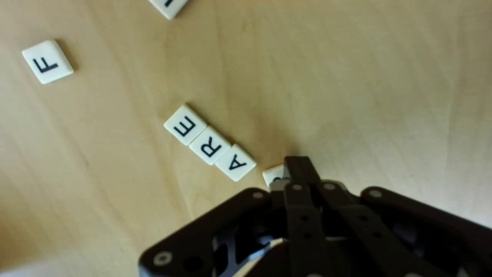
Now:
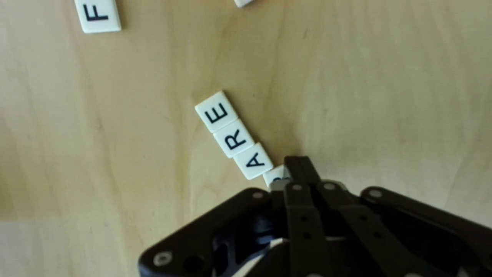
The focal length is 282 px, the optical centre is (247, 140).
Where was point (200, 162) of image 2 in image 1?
[186, 174]
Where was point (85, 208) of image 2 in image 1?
[99, 238]
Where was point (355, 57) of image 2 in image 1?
[303, 34]
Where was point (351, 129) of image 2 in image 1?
[322, 107]
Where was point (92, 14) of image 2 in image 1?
[43, 66]
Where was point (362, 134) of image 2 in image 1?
[335, 109]
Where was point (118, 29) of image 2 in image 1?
[71, 72]
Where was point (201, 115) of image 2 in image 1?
[172, 131]
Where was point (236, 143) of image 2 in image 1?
[212, 150]
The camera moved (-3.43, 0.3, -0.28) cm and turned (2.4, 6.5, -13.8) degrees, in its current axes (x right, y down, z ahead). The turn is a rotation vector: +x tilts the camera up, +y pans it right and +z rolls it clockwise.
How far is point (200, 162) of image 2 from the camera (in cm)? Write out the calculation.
Same point in image 1: (186, 174)
Lens distortion: small
With the camera's turn undone = (186, 174) rotated by (-2.4, -6.5, 13.8) degrees = (143, 167)
Disparity in x = 143 - 200 = -57 px
Pixels from centre = 143 - 247 = -104 px
Depth = (focal length * move right - pixels from centre * move ahead) / disparity = (282 * (-3.43) - (-104) * (-0.28)) / (-57) = (-967.26 - 29.12) / (-57) = -996.38 / (-57) = 17.5 cm
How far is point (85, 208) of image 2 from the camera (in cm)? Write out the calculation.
Same point in image 1: (99, 238)
Lens distortion: small
With the camera's turn undone = (99, 238) rotated by (-2.4, -6.5, 13.8) degrees = (30, 213)
Disparity in x = 30 - 85 = -55 px
Pixels from centre = 30 - 247 = -217 px
Depth = (focal length * move right - pixels from centre * move ahead) / disparity = (282 * (-3.43) - (-217) * (-0.28)) / (-55) = (-967.26 - 60.76) / (-55) = -1028.02 / (-55) = 18.7 cm
